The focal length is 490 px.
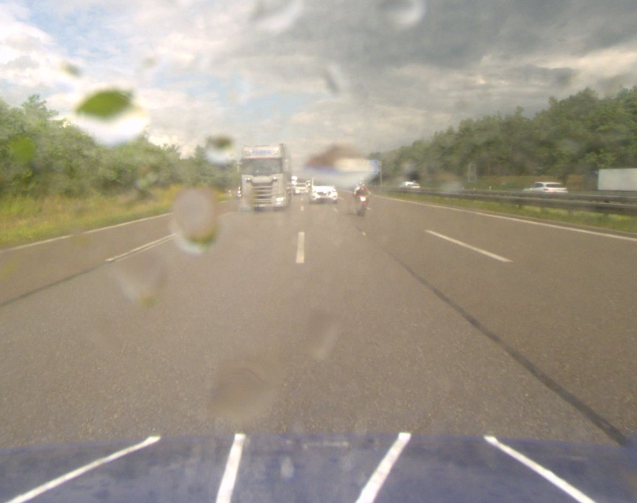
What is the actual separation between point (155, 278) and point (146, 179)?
36.3m

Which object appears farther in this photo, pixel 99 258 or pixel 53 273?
pixel 99 258

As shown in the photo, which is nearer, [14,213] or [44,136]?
[14,213]

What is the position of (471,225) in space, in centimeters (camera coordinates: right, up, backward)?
(502, 98, -1789)

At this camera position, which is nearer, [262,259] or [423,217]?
[262,259]

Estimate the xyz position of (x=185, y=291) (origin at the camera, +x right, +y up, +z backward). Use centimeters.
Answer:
(-218, -63, -762)

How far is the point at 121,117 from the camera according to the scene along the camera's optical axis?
4607 cm

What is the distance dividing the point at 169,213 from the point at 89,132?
11334mm

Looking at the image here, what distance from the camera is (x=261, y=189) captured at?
27546mm

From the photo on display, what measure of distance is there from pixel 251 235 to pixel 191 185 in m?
47.5

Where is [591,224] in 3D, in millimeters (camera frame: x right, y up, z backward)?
(8202, 963, -16710)

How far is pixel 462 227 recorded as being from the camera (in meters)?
17.3

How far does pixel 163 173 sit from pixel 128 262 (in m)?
44.8

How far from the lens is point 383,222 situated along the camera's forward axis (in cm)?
1977

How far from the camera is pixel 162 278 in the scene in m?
8.55

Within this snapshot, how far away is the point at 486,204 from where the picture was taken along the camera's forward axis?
25080 mm

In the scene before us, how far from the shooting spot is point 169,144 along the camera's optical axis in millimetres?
60637

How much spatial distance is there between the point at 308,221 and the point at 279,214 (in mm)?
5073

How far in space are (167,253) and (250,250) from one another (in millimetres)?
2075

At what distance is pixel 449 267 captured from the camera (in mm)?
9750

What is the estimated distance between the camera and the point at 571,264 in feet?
33.4

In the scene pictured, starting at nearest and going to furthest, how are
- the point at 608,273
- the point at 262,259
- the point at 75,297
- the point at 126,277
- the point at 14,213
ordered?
the point at 75,297
the point at 126,277
the point at 608,273
the point at 262,259
the point at 14,213

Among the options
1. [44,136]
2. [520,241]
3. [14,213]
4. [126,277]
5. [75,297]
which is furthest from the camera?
[44,136]
